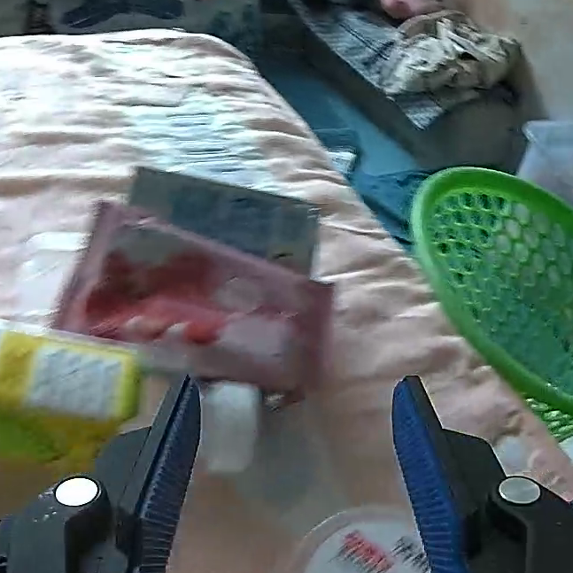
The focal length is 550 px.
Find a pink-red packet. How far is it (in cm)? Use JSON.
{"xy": [236, 315], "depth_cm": 24.9}
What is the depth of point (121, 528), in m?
0.074
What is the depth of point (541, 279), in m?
0.536
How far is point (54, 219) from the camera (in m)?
0.326
